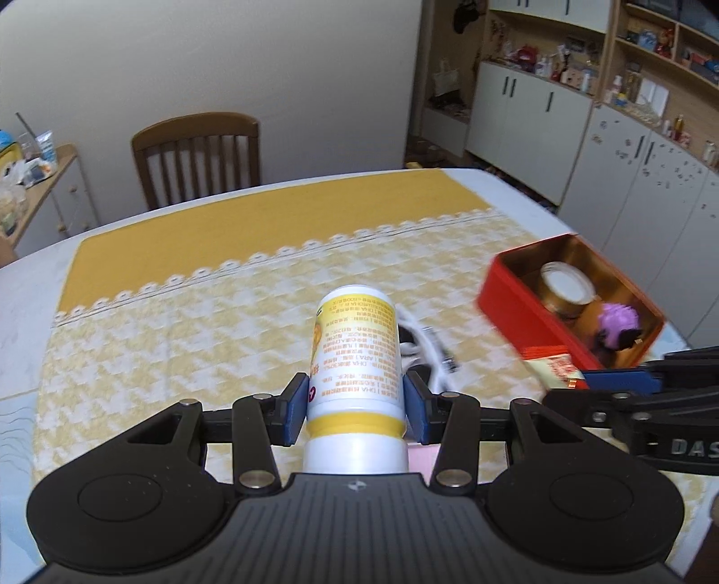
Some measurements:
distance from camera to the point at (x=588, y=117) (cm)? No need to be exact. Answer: 143 centimetres.
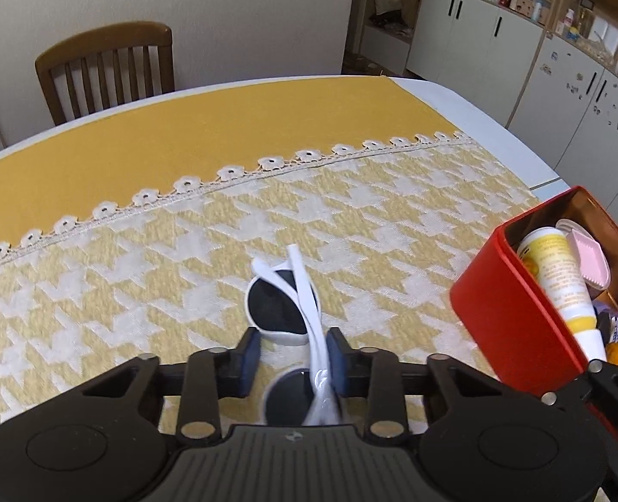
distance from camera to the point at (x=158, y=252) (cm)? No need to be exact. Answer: 19 centimetres.
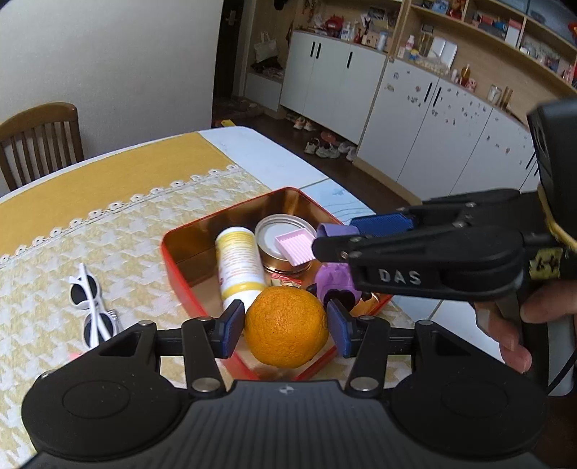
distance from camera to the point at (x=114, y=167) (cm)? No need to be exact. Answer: 40 centimetres.
